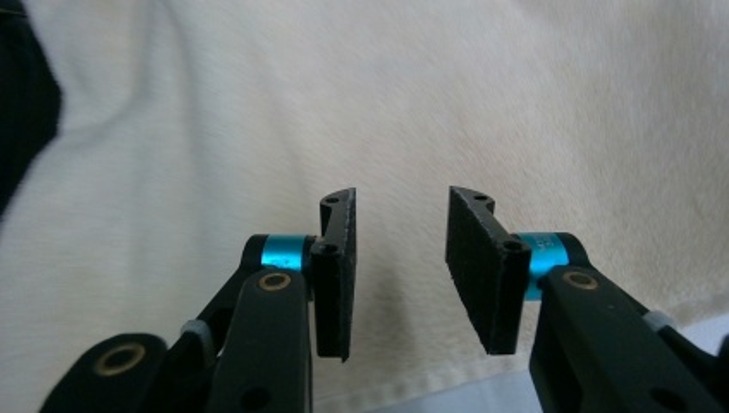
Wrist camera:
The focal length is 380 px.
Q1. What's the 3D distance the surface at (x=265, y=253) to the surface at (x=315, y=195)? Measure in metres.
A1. 0.090 metres

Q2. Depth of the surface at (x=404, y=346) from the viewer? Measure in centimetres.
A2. 14.7 centimetres

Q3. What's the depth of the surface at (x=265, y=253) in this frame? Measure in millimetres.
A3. 83 millimetres

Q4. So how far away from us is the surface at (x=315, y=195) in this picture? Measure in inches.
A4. 6.7 inches

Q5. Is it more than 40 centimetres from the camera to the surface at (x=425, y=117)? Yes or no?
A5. no

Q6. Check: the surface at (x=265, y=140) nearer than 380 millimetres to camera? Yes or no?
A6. yes

